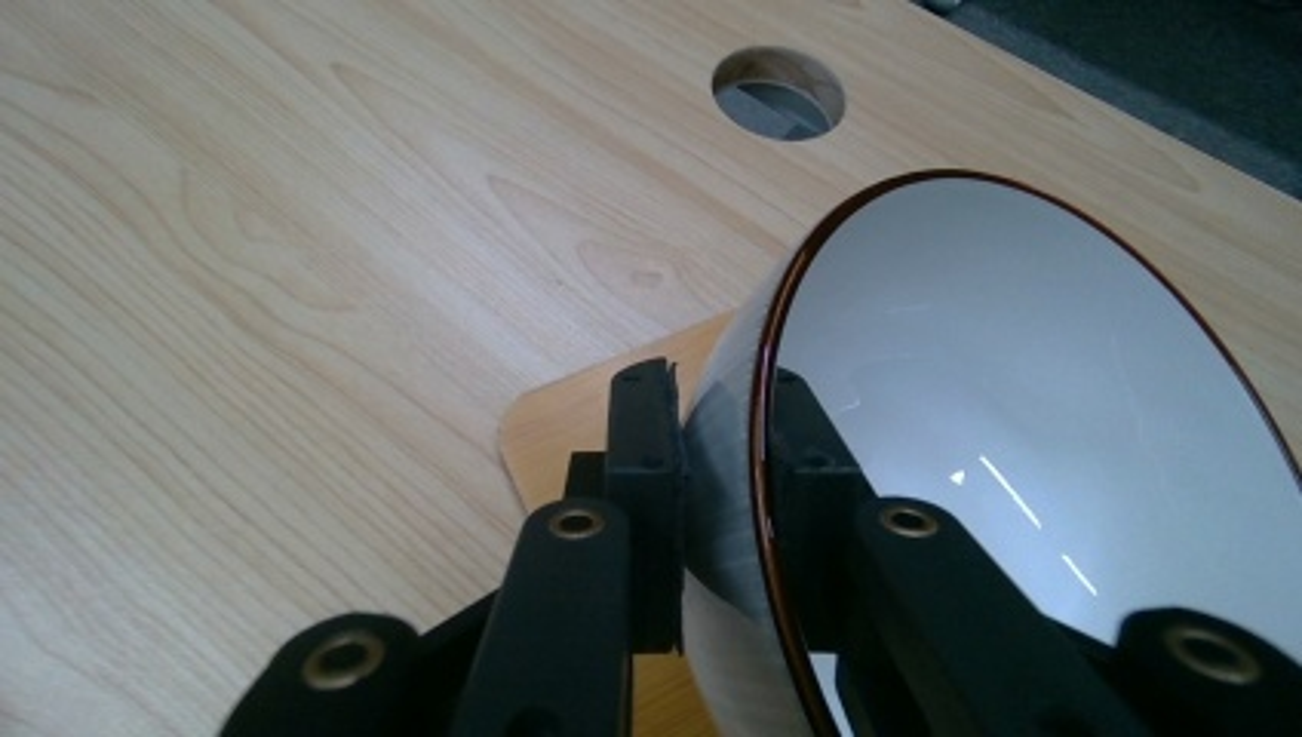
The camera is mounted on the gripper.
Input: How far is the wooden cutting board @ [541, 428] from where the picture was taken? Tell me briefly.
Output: The wooden cutting board @ [541, 428] sits about 17.2 centimeters away.
